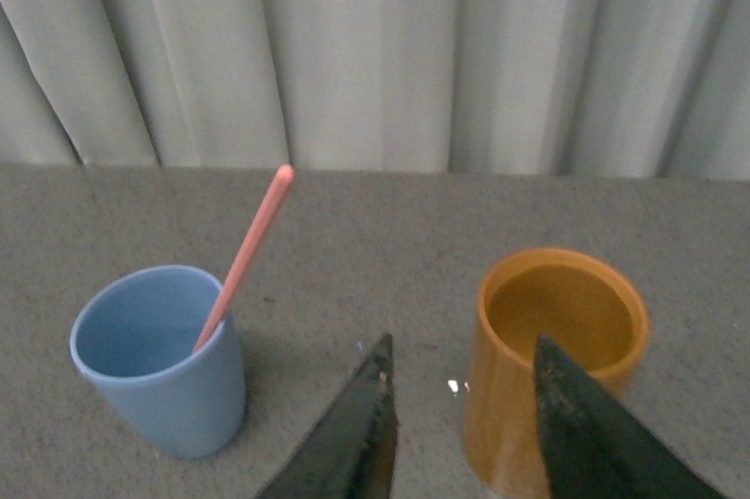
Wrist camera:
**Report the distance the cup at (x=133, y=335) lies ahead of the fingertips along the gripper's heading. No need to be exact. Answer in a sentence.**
The fingertips would draw level with the cup at (x=133, y=335) after a forward move of 162 millimeters.

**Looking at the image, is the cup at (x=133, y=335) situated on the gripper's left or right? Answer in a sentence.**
To grasp the cup at (x=133, y=335), the jaws have to slide left.

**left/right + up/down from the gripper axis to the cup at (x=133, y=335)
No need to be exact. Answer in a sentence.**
The sideways and vertical offset from the gripper's axis to the cup at (x=133, y=335) is 169 millimeters to the left and 142 millimeters down.

